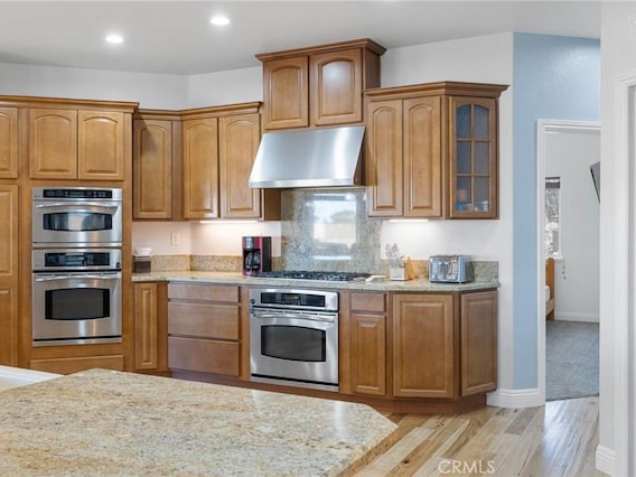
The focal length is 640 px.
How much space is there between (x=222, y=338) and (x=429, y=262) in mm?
1688

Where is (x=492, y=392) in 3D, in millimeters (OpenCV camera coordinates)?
(1248, 1104, 4588)

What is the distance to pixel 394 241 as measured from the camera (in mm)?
4921

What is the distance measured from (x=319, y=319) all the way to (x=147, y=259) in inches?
70.7

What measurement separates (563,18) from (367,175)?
5.47ft

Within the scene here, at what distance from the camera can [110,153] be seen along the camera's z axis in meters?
5.08

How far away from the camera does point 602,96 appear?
11.2 feet

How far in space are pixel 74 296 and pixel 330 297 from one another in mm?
2075

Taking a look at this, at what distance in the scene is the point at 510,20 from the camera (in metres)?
4.28

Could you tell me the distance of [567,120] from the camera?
15.3 feet

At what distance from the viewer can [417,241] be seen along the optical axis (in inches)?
191

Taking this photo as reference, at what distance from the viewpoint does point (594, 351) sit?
256 inches

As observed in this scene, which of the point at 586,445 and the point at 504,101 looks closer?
the point at 586,445

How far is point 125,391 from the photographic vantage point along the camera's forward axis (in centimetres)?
156

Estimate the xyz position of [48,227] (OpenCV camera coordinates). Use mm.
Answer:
(-2084, -82, 4916)

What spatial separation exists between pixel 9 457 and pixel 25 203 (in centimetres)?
420

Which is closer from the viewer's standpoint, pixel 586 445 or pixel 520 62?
pixel 586 445

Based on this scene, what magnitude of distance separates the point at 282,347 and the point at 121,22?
2.54 m

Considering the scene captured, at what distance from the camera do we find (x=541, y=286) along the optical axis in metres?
4.61

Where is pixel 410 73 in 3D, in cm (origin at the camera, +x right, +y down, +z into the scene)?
(70, -126, 486)
